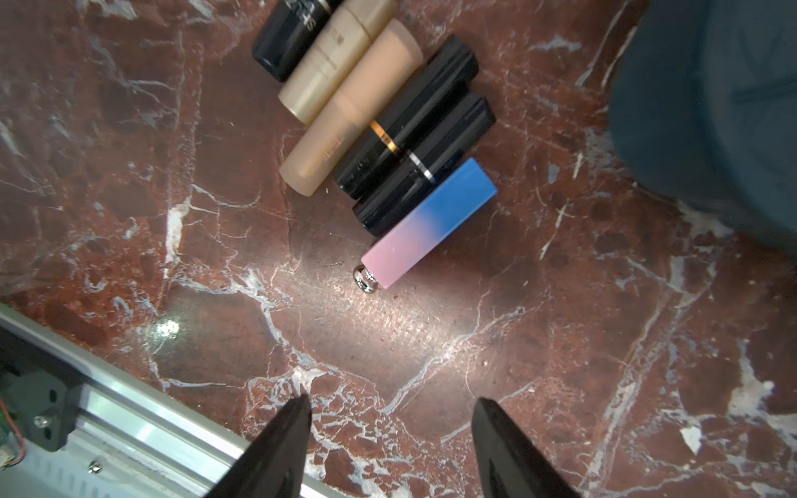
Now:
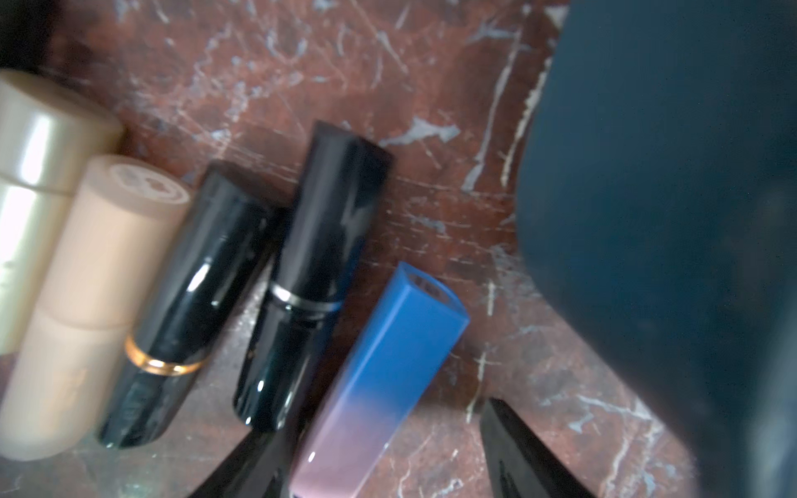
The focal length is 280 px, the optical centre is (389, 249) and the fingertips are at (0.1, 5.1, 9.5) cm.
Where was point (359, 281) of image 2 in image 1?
[493, 136]
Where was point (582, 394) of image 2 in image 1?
[629, 257]
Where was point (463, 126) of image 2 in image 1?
[584, 44]
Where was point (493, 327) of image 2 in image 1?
[575, 187]
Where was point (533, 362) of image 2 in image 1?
[598, 221]
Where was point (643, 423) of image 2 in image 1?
[674, 295]
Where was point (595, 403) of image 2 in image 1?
[638, 267]
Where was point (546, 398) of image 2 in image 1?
[602, 253]
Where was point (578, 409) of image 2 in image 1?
[625, 269]
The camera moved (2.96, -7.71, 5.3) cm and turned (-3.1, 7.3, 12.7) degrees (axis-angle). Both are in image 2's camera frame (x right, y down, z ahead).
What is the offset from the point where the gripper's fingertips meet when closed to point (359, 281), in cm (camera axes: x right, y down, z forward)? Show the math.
Same point in image 1: (493, 136)
Lens distortion: small
Corrected for the turn = (493, 136) rotated by (3.1, -7.3, -12.7) degrees = (428, 106)
Parallax in y = 106 - 281 = -175 px
Pixels from centre = 106 - 249 = -143 px
Depth = (focal length * move down - pixels from centre * move ahead) / parallax = (280 * (-7.71) - (-143) * 5.3) / (-175) = (-2158.8 - (-757.9)) / (-175) = -1400.9 / (-175) = 8.0 cm
Right of the camera = (x - centre x) * depth / focal length = (359 - 389) * 8.0 / 280 = -0.9 cm
Down from the camera = (y - centre y) * depth / focal length = (281 - 249) * 8.0 / 280 = 0.9 cm
Offset = (right, down, depth) - fingertips = (-0.9, 0.9, 8.0) - (0.1, 5.1, 9.5) = (-1.0, -4.2, -1.5) cm
Between the fingers? no
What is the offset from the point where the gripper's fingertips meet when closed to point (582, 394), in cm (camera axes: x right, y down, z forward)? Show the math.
Same point in image 1: (629, 257)
Lens distortion: small
Corrected for the turn = (629, 257) rotated by (3.1, -7.3, -12.7) degrees = (569, 197)
Parallax in y = 197 - 394 = -197 px
Pixels from centre = 197 - 249 = -52 px
Depth = (focal length * move down - pixels from centre * move ahead) / parallax = (280 * (-7.71) - (-52) * 5.3) / (-197) = (-2158.8 - (-275.6)) / (-197) = -1883.2 / (-197) = 9.6 cm
Right of the camera: about 6.6 cm
Down from the camera: about 4.6 cm
Offset = (right, down, depth) - fingertips = (6.6, 4.6, 9.6) - (0.1, 5.1, 9.5) = (6.5, -0.5, 0.1) cm
Between the fingers? no
